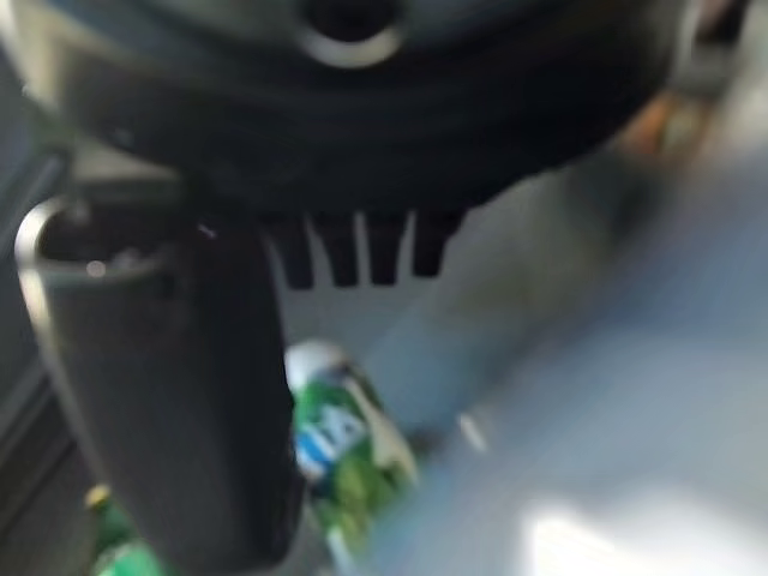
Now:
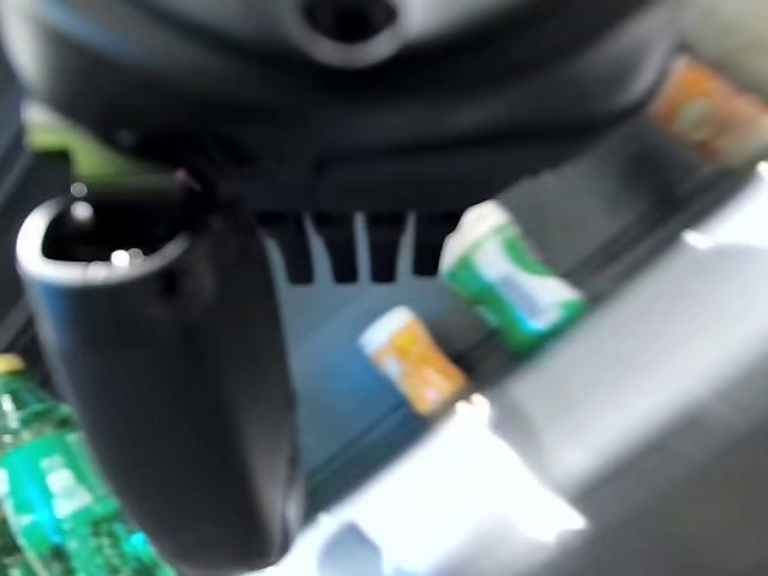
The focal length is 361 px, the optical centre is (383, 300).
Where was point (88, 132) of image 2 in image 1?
on the gripper
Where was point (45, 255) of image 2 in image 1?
on the gripper
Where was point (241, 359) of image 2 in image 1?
on the gripper
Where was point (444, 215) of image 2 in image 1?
on the gripper
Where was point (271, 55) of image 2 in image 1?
on the gripper
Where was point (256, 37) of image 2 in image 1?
on the gripper
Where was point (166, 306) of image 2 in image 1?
on the gripper
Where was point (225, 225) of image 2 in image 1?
on the gripper
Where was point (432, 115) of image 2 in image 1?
on the gripper
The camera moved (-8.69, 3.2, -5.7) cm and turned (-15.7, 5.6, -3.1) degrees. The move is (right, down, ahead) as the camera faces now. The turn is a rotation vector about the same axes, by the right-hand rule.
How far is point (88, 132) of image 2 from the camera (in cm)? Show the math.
Match in image 1: it moves with the camera, so can't triangulate
Depth by eye ≈ 4.5 cm
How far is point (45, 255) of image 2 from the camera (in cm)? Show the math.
Match in image 1: it moves with the camera, so can't triangulate
Depth by eye ≈ 4.8 cm
